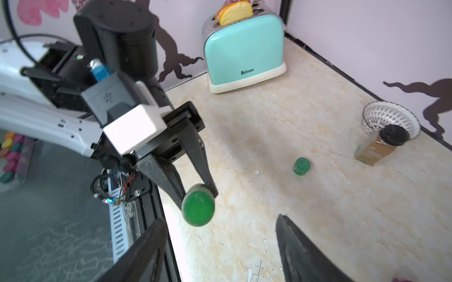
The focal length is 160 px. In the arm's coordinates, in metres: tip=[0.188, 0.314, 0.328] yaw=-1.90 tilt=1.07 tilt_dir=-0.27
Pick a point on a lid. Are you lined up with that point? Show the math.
Lid: pixel (394, 134)
Spot straight below the gripper: (235, 246)
Gap right in the image ≈ 0.337 m
Gap up in the image ≈ 0.176 m
Image right, in the arm's axes = (cos(yaw), sin(yaw)) = (cos(-1.90), sin(-1.90)) = (-0.323, -0.946)
Image up, in the arm's axes = (-sin(yaw), cos(yaw)) = (0.946, -0.323)
Move = gap right × image right + gap up × image up = 0.337 × (-0.323, -0.946) + 0.176 × (0.946, -0.323) = (0.058, -0.376) m
Goal = tip + move = (0.188, 0.314) + (0.058, -0.376) = (0.246, -0.062) m
Length of the move = √(0.058² + (-0.376)²) = 0.380 m
Lined up (within 0.02 m)? 0.380 ≥ 0.02, so no
